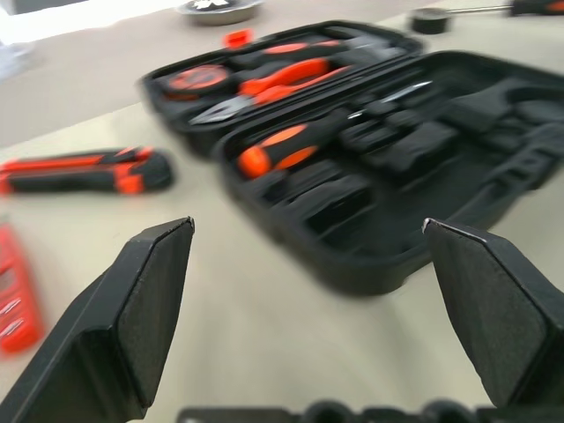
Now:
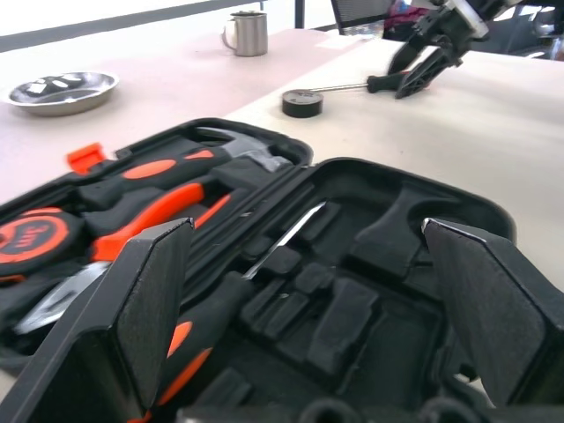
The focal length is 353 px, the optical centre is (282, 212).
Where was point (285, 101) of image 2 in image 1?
[413, 17]
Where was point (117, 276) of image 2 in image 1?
on the gripper
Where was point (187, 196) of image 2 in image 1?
[312, 66]
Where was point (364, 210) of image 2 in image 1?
[465, 92]
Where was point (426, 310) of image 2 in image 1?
[498, 156]
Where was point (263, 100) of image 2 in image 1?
[394, 18]
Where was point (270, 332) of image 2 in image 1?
[361, 145]
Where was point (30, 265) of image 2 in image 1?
[201, 91]
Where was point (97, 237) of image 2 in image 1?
[243, 85]
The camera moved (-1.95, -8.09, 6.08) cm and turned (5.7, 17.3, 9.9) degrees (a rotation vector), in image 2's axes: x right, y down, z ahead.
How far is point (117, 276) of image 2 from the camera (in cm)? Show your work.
Match in image 1: it moves with the camera, so can't triangulate
Depth by eye ≈ 6.8 cm
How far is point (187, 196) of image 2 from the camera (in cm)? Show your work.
Match in image 1: (312, 66)
Lens distortion: small
Corrected for the turn = (312, 66) rotated by (-5.7, -17.3, -9.9) degrees = (183, 108)
Shift in y = 108 − 196 = -88 px
Pixels from centre = 108 − 212 = -104 px
Depth = (focal length × move down − pixels from centre × move ahead) / shift = (353 × (-8.09) − (-104) × 6.08) / (-88) = (-2855.77 − (-632.32)) / (-88) = -2223.45 / (-88) = 25.3 cm
